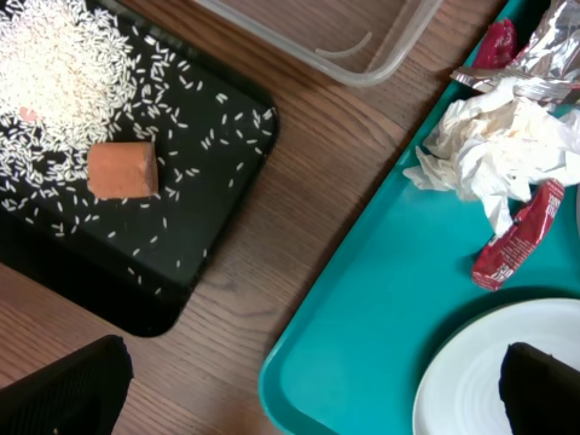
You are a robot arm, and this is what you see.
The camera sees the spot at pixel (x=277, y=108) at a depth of 27 centimeters.
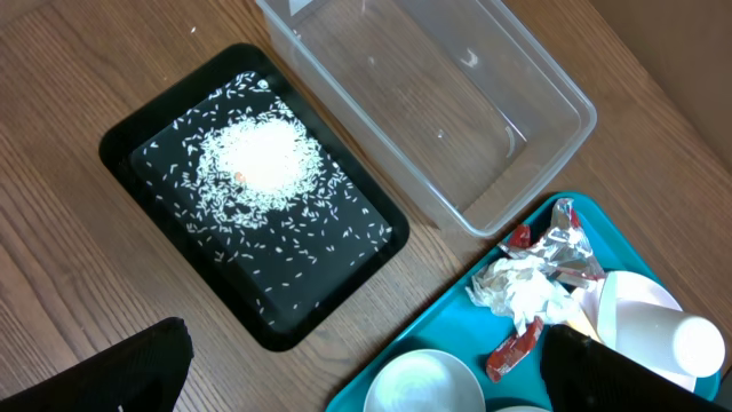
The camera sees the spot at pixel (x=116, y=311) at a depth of 36 centimeters.
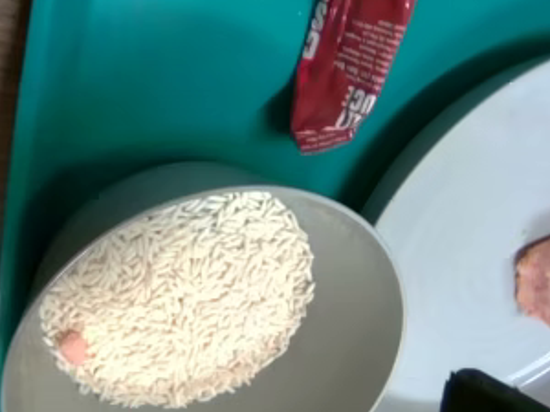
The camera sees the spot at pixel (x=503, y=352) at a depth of 30 centimeters.
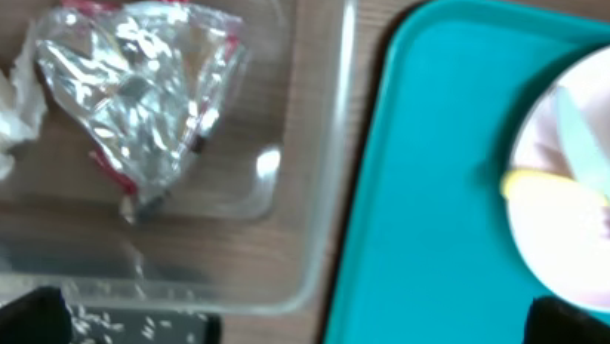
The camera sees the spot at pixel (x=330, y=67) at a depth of 21 centimeters.
